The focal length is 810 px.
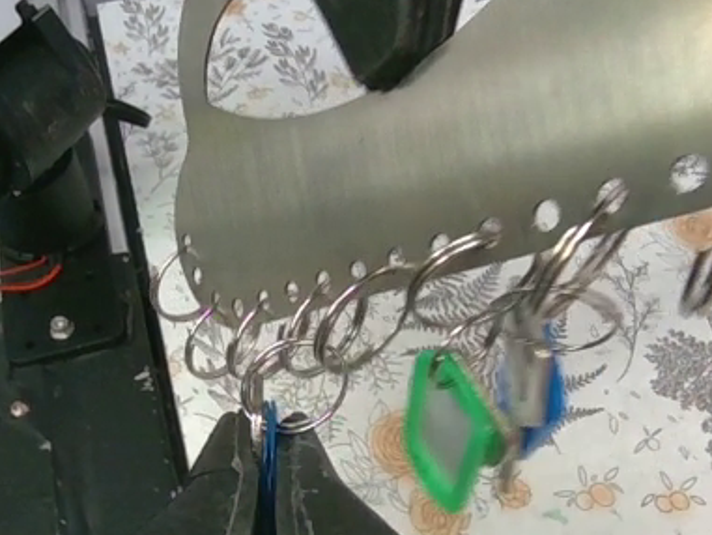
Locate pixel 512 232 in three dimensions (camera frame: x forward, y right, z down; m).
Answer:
(0.117, 0.022, -0.005)

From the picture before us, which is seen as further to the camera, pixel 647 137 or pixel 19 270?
pixel 19 270

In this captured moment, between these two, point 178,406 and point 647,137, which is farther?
point 178,406

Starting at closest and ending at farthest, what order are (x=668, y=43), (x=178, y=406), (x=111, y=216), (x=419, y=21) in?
1. (x=668, y=43)
2. (x=419, y=21)
3. (x=178, y=406)
4. (x=111, y=216)

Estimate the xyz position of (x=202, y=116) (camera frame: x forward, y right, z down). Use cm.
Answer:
(17.4, -3.3, -3.2)

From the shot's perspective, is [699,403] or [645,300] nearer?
[699,403]

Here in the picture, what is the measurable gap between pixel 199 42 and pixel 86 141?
0.434 m

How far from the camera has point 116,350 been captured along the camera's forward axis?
45.7 centimetres

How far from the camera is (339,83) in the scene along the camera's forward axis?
61.5cm

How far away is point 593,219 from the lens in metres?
0.108

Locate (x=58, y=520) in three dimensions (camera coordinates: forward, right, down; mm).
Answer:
(389, -151, 129)

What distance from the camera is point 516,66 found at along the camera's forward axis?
11.4 centimetres

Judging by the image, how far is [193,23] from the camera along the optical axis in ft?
0.570

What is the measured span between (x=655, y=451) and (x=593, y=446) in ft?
0.100

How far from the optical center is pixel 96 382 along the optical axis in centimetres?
44.3

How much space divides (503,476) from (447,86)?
0.323m

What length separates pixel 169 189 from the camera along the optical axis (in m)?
0.544

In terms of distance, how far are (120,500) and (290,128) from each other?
30.6cm

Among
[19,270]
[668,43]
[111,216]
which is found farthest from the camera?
[111,216]

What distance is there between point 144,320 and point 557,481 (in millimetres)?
247

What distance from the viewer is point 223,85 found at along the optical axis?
0.614 m

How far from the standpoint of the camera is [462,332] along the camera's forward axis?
458 mm

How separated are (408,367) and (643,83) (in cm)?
36.1
